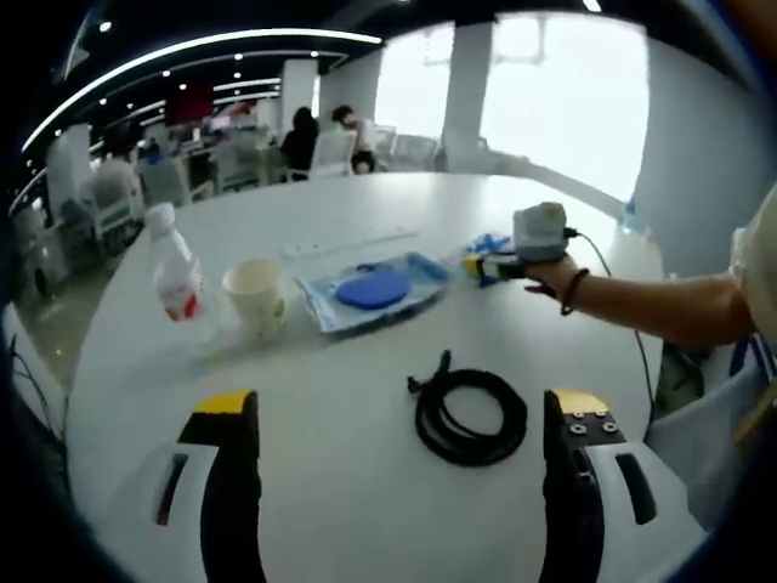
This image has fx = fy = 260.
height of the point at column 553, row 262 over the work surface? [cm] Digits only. 10.2
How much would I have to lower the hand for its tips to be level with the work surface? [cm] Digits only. 11.1
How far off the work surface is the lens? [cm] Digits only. 22.3
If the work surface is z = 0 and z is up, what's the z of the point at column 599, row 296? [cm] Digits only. 10.2
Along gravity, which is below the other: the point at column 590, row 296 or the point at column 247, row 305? point at column 247, row 305
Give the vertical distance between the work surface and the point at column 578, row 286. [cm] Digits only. 9.6
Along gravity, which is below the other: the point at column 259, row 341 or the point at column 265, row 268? point at column 259, row 341
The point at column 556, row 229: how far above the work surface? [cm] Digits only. 14.5
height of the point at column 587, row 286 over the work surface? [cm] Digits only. 10.2
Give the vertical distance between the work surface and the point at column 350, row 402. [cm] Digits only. 0.0
